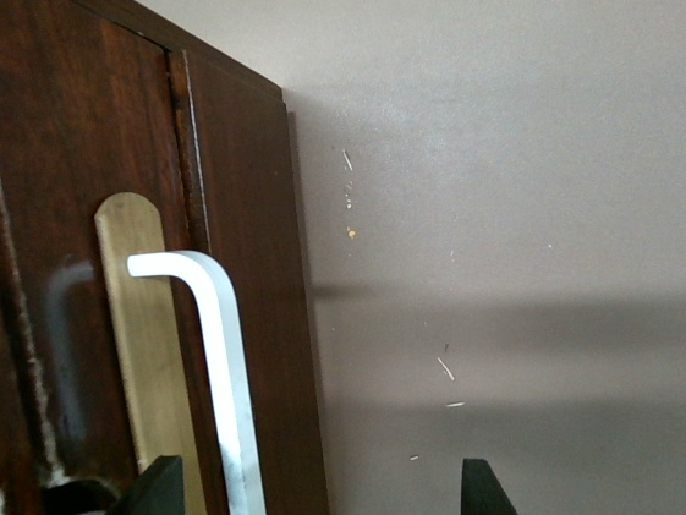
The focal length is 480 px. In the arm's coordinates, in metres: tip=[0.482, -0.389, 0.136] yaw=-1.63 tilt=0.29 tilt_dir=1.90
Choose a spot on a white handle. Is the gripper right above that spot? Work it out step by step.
White handle: pixel (209, 284)
Spot straight below the gripper: (398, 344)
Error right in the picture: about -0.033 m
Error up in the picture: about 0.066 m
Picture right, in the arm's axes = (cos(yaw), sin(yaw)) = (cos(-1.63), sin(-1.63)) = (-0.059, -0.998)
Picture up, in the arm's axes = (-sin(yaw), cos(yaw)) = (0.998, -0.059)
Move = error right * picture right + error up * picture up = -0.033 * (-0.059, -0.998) + 0.066 * (0.998, -0.059) = (0.068, 0.029) m
New position = tip + move = (0.482, -0.389) + (0.068, 0.029) = (0.550, -0.360) m
Length of the move = sqrt(0.068^2 + 0.029^2) = 0.074 m
Lined up (within 0.02 m)? 0.074 >= 0.02, so no
